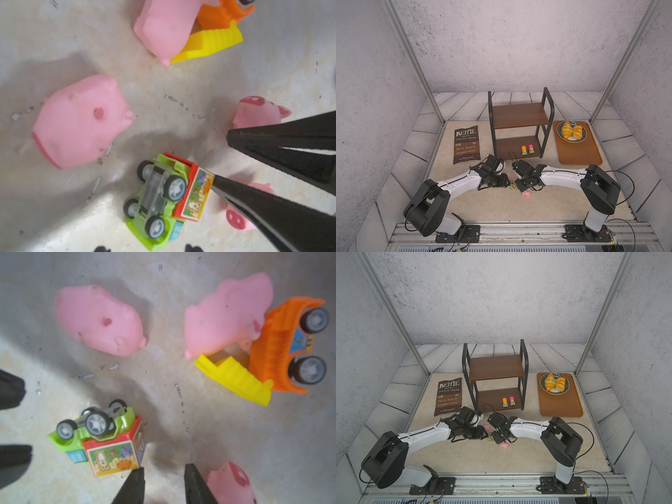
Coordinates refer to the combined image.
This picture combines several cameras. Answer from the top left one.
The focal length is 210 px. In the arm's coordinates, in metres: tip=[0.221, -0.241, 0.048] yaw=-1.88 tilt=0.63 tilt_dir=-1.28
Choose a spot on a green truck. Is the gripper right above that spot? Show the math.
Green truck: at (159, 204)
Going straight down, the gripper lands at: (109, 212)
Offset right in the picture ≈ 0.018 m
Offset up in the picture ≈ 0.011 m
Picture right, in the arm's axes = (cos(yaw), sin(yaw)) = (cos(-1.88), sin(-1.88)) = (-0.304, -0.953)
Picture up, in the arm's axes = (-sin(yaw), cos(yaw)) = (0.953, -0.304)
Move = offset right × picture right + offset up × picture up = 0.018 × (-0.304, -0.953) + 0.011 × (0.953, -0.304) = (0.005, -0.020) m
New position = tip + move = (0.221, -0.241) + (0.005, -0.020) = (0.226, -0.261) m
Length of the move = √(0.005² + (-0.020)²) = 0.021 m
Lined up (within 0.02 m)? 0.021 ≥ 0.02, so no
